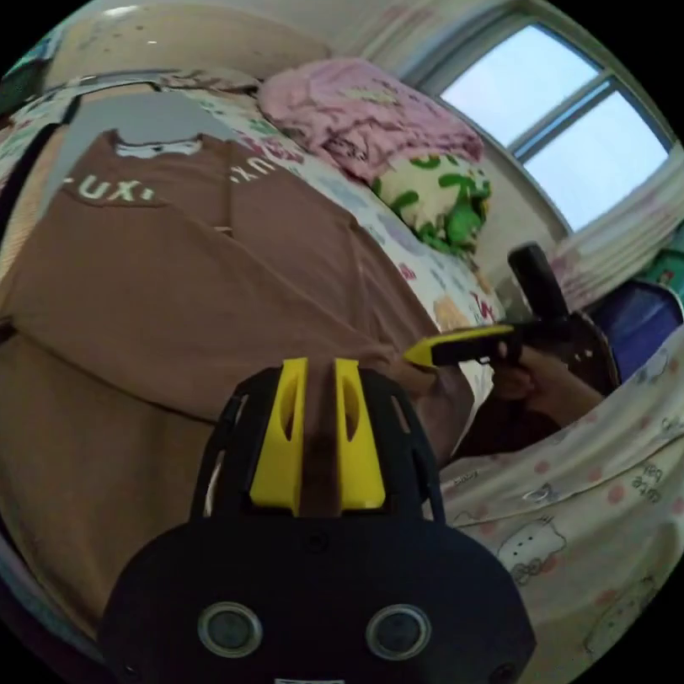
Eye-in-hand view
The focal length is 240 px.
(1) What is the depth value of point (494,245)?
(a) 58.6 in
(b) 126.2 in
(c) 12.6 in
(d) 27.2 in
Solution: (a)
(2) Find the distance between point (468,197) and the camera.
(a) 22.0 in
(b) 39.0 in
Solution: (b)
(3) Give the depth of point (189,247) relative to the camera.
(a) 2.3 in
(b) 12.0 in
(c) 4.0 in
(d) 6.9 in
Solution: (b)
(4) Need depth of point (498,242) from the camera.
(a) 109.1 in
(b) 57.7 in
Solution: (b)
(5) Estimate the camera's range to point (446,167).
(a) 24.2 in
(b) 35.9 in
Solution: (b)
